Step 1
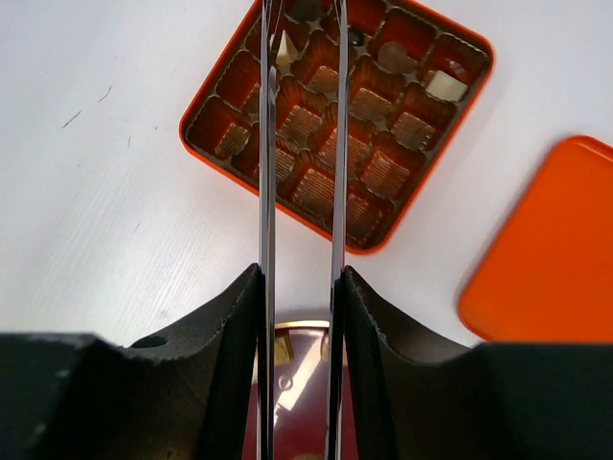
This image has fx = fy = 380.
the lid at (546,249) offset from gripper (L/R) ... 8 inches to the right
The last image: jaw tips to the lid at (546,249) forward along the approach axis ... 4 inches
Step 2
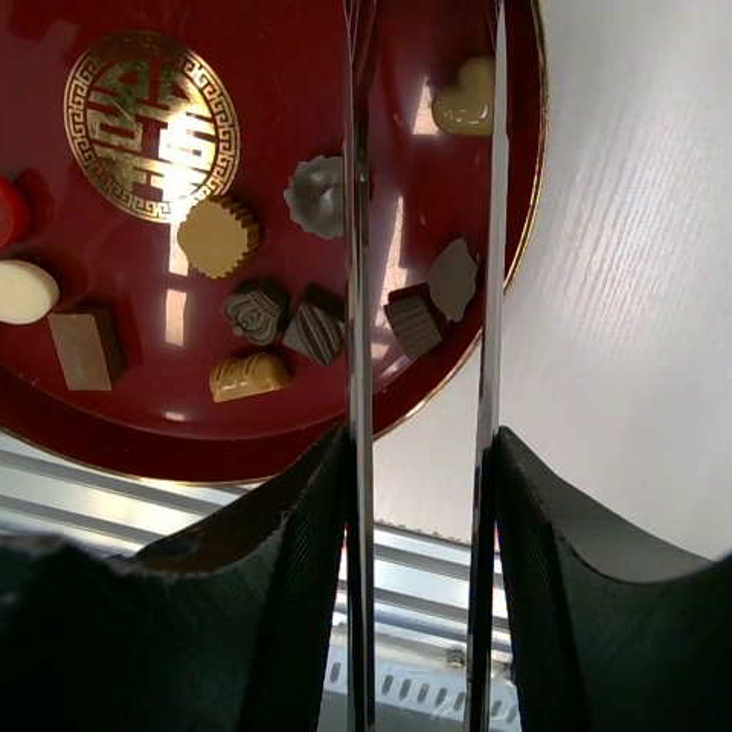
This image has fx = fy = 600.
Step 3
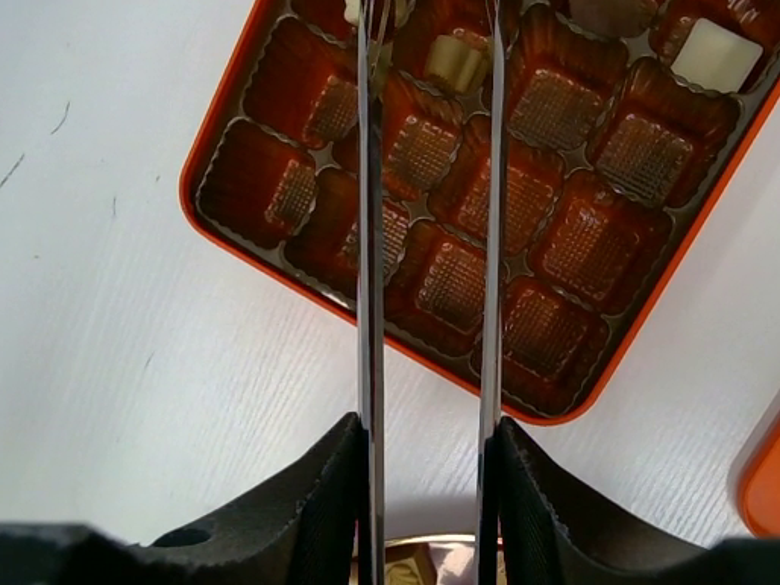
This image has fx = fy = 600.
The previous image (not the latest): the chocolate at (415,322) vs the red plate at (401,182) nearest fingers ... the chocolate
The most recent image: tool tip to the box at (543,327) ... 5 inches
